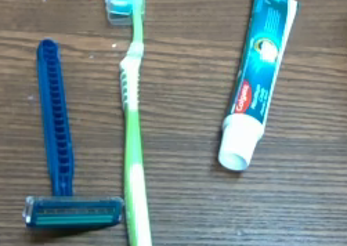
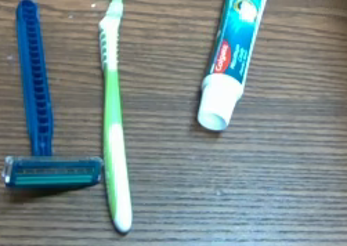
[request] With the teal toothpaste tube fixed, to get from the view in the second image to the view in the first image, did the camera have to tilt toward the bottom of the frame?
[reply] No.
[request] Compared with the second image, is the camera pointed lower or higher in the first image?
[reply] Higher.
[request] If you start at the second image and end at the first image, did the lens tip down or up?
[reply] Up.
